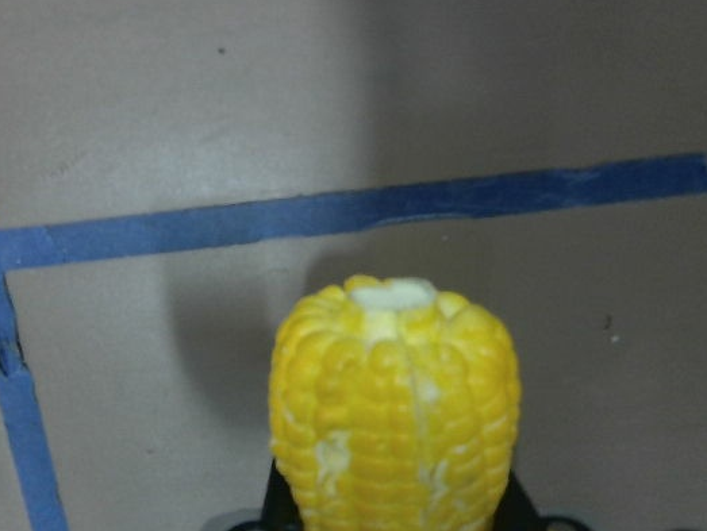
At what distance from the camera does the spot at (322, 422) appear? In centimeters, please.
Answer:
11.0 centimeters
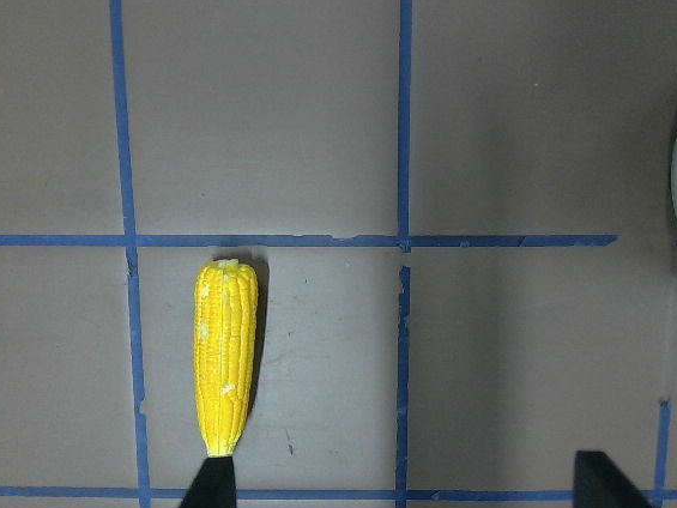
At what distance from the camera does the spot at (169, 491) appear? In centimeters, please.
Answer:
51.9 centimeters
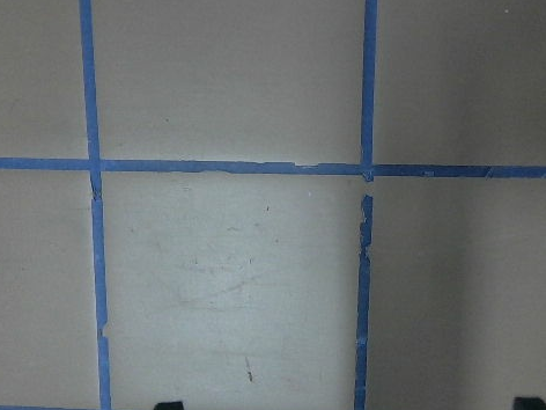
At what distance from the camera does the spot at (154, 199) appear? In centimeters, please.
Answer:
48.0 centimeters
